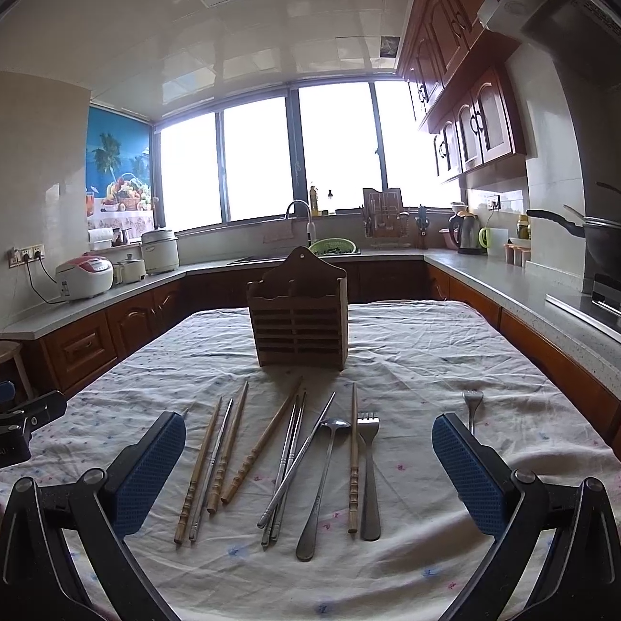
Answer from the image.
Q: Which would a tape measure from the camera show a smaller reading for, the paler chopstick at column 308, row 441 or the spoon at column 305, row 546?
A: the spoon
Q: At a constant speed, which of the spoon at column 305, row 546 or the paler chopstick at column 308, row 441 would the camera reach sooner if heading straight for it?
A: the spoon
